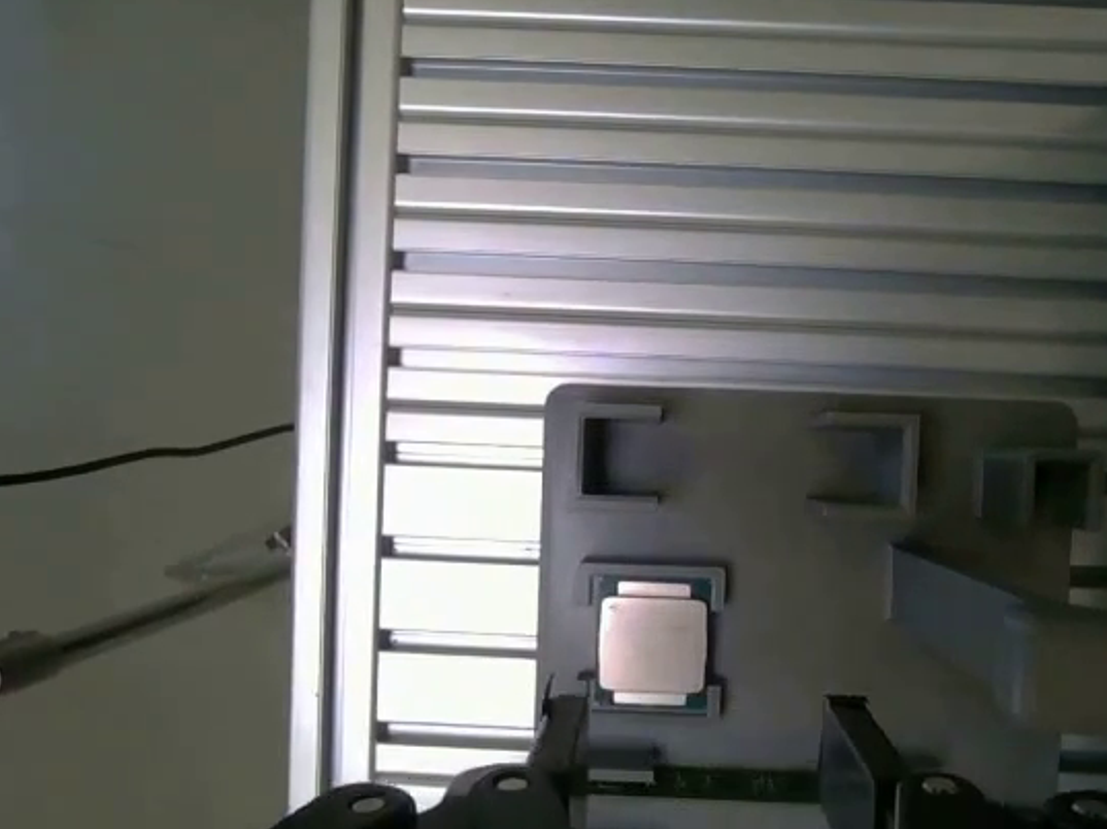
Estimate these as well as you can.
1. Determine the physical width of the chip.
(a) 43 millimetres
(b) 75 millimetres
a
2. Depth reading at the grey tray?
(a) 163 millimetres
(b) 333 millimetres
b
